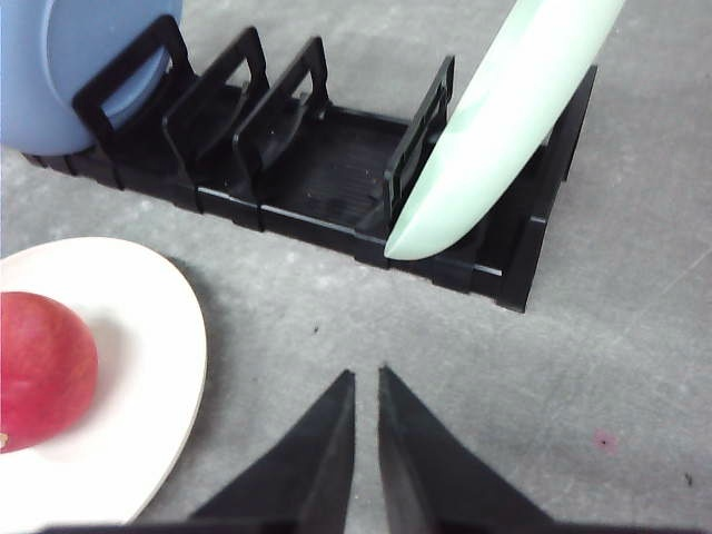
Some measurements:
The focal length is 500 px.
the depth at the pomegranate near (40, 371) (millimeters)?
232 millimeters

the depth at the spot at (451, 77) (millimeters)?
321 millimeters

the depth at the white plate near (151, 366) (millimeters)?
291 millimeters

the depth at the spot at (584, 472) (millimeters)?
233 millimeters

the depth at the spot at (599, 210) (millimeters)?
315 millimeters

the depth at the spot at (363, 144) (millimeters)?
368 millimeters

